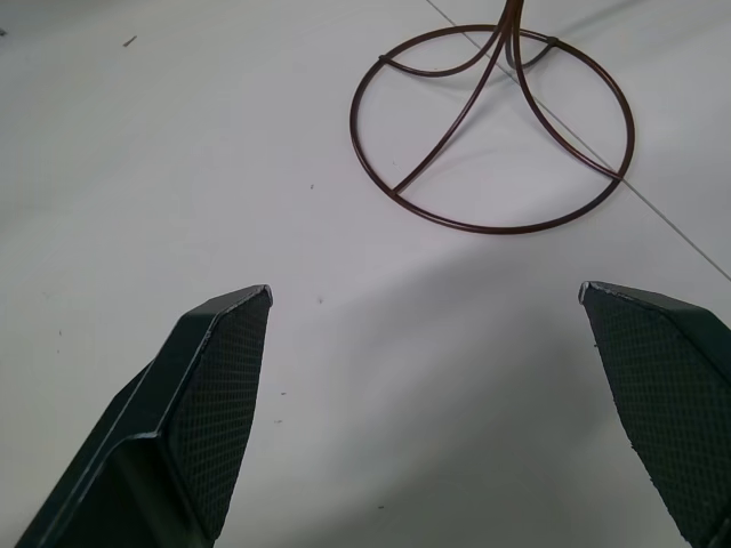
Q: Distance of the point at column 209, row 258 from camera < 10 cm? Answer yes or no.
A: No
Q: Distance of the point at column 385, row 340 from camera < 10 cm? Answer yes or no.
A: No
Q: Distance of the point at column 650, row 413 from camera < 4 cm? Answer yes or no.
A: No
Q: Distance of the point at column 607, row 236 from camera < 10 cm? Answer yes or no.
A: No
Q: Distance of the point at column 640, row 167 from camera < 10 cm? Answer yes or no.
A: No
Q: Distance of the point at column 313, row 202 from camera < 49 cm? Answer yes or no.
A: Yes
